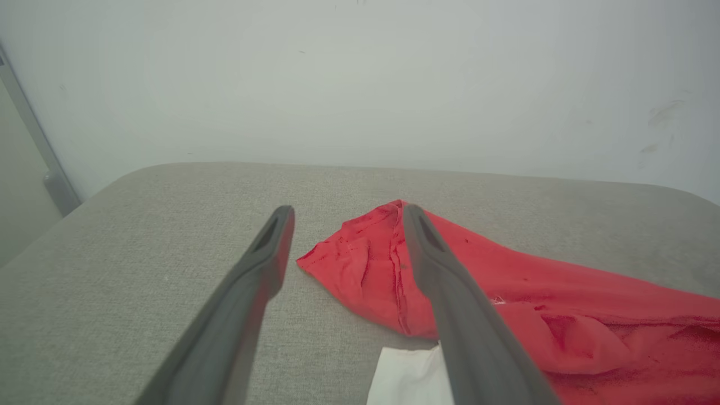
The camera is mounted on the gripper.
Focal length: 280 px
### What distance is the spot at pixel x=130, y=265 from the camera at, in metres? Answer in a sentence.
Seen from the camera, the spot at pixel x=130, y=265 lies at a depth of 0.268 metres.

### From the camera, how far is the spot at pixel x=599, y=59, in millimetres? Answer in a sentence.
In this image, the depth of the spot at pixel x=599, y=59 is roughly 545 millimetres.

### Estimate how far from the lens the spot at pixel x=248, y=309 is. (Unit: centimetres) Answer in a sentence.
Relative to the camera, the spot at pixel x=248, y=309 sits at a depth of 6.6 centimetres.

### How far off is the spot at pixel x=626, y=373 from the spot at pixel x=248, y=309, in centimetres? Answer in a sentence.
The spot at pixel x=626, y=373 lies at a distance from the spot at pixel x=248, y=309 of about 29.6 centimetres.

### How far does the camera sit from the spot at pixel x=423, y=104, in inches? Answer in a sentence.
From the viewpoint of this photo, the spot at pixel x=423, y=104 is 23.1 inches away.

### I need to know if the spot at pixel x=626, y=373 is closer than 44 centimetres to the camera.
Yes.

